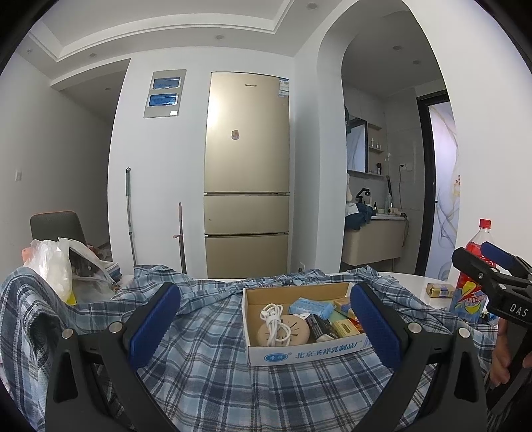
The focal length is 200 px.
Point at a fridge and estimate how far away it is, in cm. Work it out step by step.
Position in the image: (246, 198)
Edges: (204, 175), (288, 175)
Size in pixels = 288 - 204 = 84 px
Physical size ≈ 51.2 cm
Distance from the camera = focal length * physical size / size in pixels = 200 * 51.2 / 84 = 121.9 cm
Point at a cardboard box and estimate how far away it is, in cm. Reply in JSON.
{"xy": [255, 299], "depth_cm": 40.3}
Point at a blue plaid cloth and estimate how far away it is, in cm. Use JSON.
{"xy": [198, 375], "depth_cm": 20.0}
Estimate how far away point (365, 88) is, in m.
1.82
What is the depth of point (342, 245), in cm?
152.1
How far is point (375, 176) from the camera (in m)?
2.02
